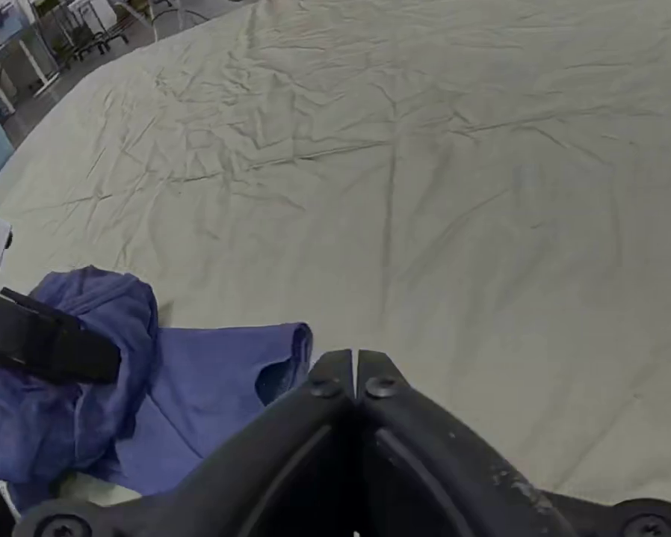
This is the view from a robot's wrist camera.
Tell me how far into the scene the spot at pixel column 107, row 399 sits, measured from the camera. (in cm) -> 29.2 centimeters from the camera.
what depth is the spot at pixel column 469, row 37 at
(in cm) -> Close to 48.9 centimeters.
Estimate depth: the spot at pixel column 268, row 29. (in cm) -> Somewhere near 75.0 centimeters.
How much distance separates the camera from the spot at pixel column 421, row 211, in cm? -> That's 34.9 centimeters.
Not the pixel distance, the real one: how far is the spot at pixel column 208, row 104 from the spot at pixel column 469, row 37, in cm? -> I get 41.0 centimeters.
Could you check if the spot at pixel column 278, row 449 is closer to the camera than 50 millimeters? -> No
